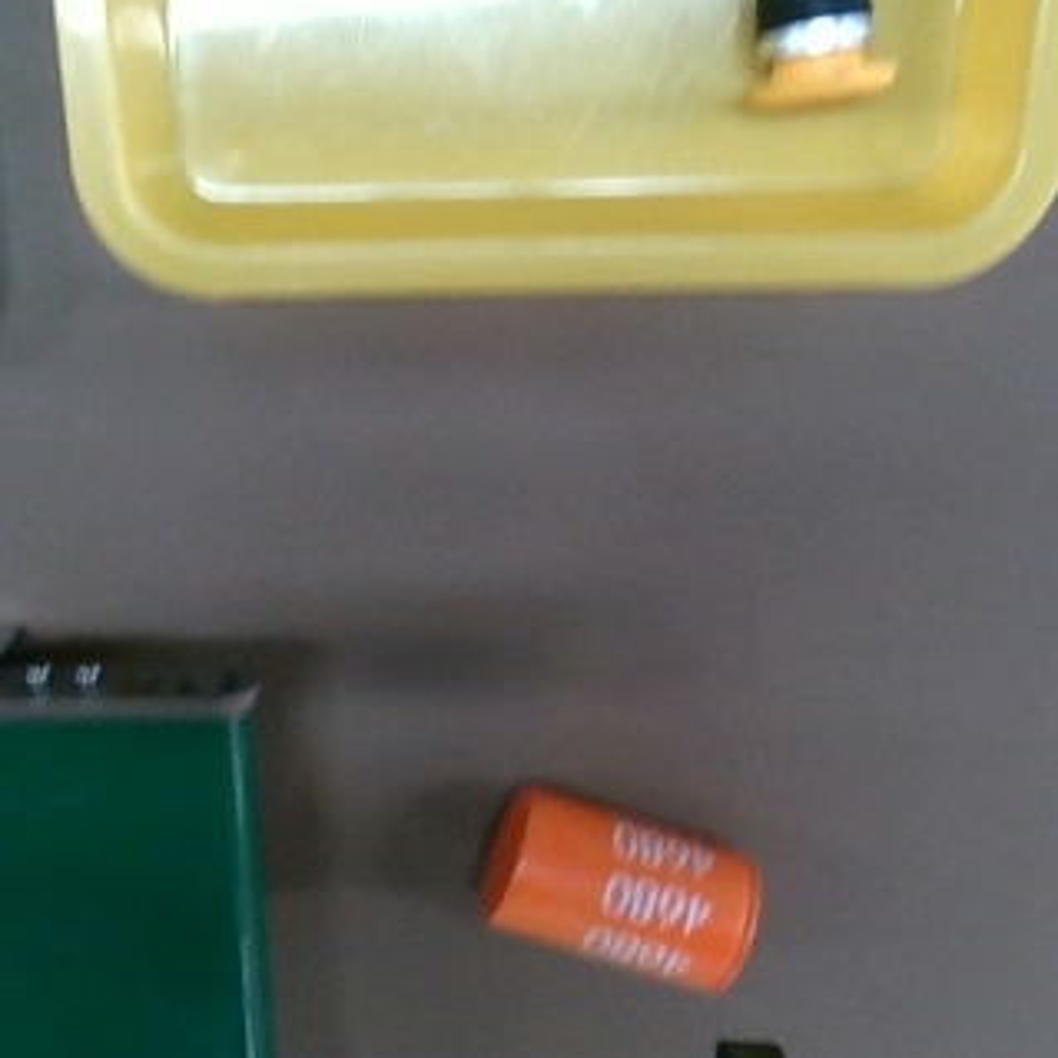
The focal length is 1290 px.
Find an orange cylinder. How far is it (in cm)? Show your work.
Pixel: (592, 880)
Opposite edges: (490, 849), (753, 930)
Size in the image = √((753 - 490)² + (930 - 849)²) = 275 px
True size ≈ 8.8 cm
Distance = focal length · true size / size in the image = 1290 · 8.8 / 275 = 41.3 cm
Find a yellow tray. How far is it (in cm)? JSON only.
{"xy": [393, 44], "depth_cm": 35.3}
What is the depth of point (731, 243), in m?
0.351
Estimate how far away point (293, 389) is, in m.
0.387
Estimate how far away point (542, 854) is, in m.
0.400
